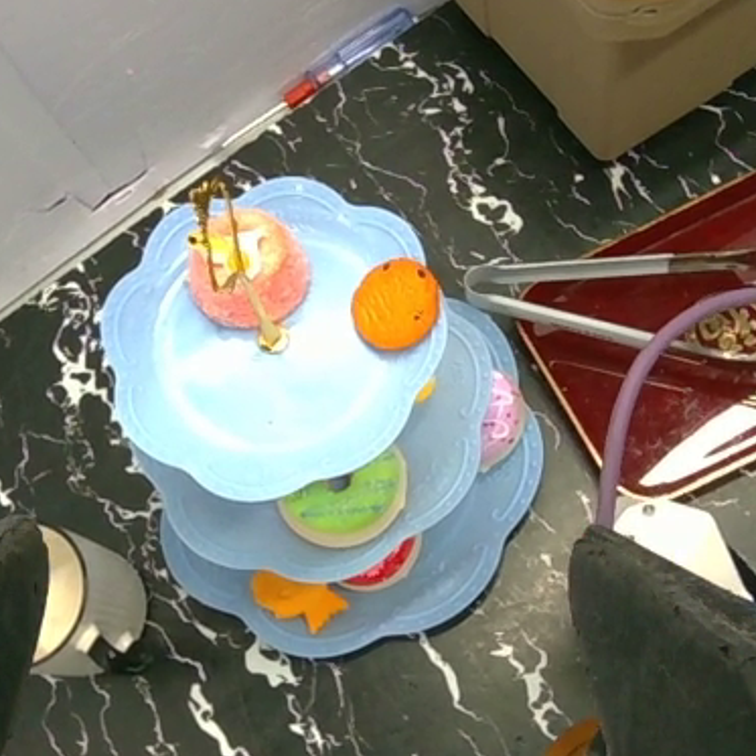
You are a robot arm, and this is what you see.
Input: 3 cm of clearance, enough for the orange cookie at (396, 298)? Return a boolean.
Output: false
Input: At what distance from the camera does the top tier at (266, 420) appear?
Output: From where the picture was taken, the top tier at (266, 420) is about 38.7 cm away.
